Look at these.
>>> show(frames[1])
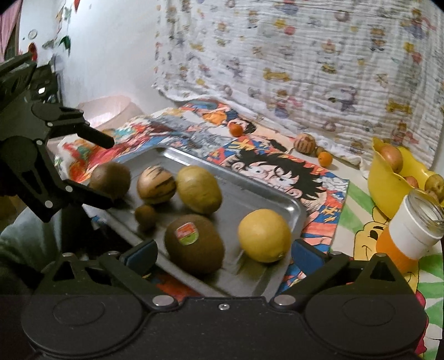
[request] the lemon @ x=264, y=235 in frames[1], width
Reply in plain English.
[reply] The lemon @ x=264, y=235 in frames[1]: about 56 millimeters.
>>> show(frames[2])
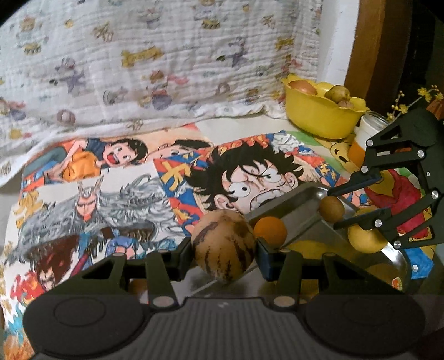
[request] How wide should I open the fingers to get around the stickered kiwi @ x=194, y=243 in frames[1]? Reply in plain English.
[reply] Somewhere near 55 millimeters.
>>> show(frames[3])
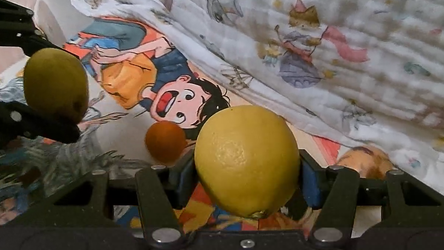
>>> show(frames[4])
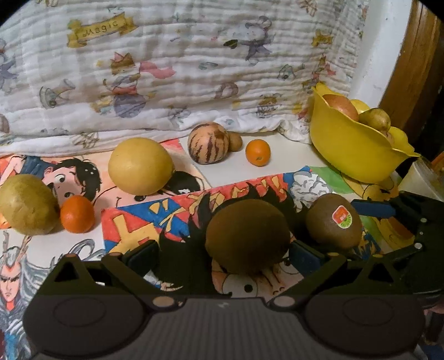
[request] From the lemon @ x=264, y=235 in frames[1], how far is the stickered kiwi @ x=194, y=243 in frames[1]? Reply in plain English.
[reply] 70 millimeters
